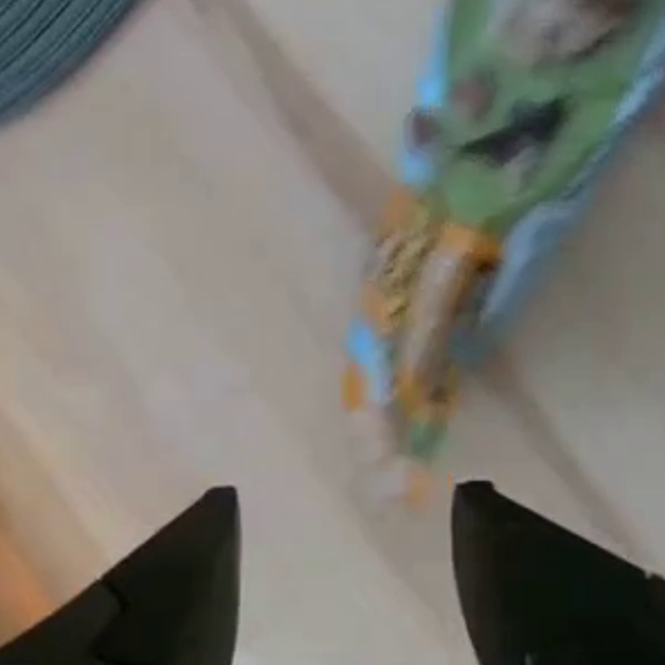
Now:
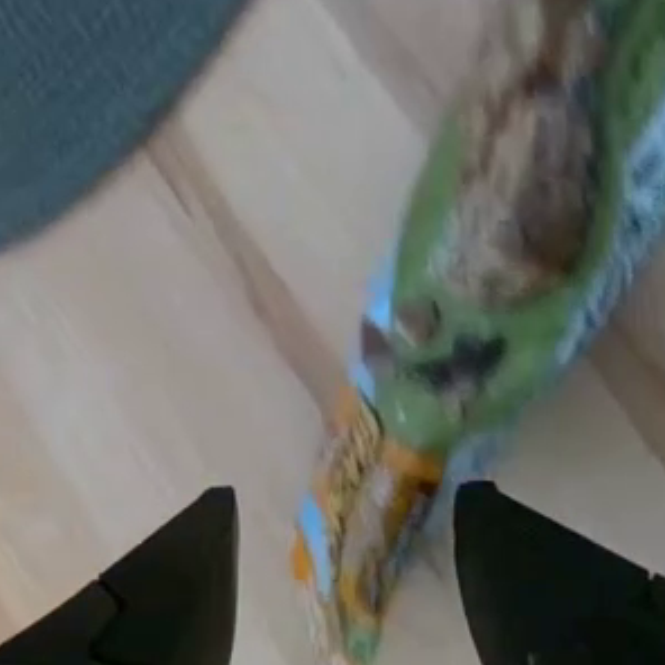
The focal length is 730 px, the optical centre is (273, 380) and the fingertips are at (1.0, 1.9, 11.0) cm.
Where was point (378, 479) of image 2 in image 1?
[436, 263]
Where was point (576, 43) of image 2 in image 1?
out of view
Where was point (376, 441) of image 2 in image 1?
[430, 229]
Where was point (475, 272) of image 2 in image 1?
[536, 23]
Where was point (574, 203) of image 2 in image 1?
out of view
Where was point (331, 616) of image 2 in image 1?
[388, 421]
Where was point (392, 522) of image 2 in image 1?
[453, 303]
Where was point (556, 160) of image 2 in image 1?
out of view
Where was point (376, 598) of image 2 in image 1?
[439, 385]
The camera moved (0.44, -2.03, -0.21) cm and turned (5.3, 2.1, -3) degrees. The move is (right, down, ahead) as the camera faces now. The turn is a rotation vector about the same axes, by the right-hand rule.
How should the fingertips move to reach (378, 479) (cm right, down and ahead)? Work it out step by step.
Same point in image 1: (436, 263)
Lens distortion: small
Corrected for the turn = (436, 263) rotated by (-5.3, -2.1, 3) degrees = (411, 340)
Disparity in y = 340 - 479 = -139 px
Pixels from centre = 340 - 380 = -40 px
Depth = (focal length * move down - pixels from centre * move ahead) / disparity = (730 * (-2.03) - (-40) * (-0.21)) / (-139) = (-1481.9 - 8.4) / (-139) = -1490.3 / (-139) = 10.7 cm
Right of the camera = (x - centre x) * depth / focal length = (378 - 273) * 10.7 / 730 = 1.5 cm
Down from the camera = (y - centre y) * depth / focal length = (479 - 380) * 10.7 / 730 = 1.5 cm
From the fingertips = (right, down, depth) - fingertips = (1.5, 1.5, 10.7) - (1.0, 1.9, 11.0) = (0.5, -0.4, -0.3) cm
Between the fingers? yes
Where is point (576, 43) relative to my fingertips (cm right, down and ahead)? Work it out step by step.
Same point in image 1: out of view, so can't triangulate
Depth ~ 9.0 cm
Right of the camera = (x - centre x) * depth / focal length = (576 - 273) * 9.0 / 730 = 3.7 cm
Down from the camera = (y - centre y) * depth / focal length = (43 - 380) * 9.0 / 730 = -4.2 cm
From the fingertips = (right, down, depth) - fingertips = (3.7, -4.2, 9.0) - (1.0, 1.9, 11.0) = (2.7, -6.1, -2.0) cm
Between the fingers? no
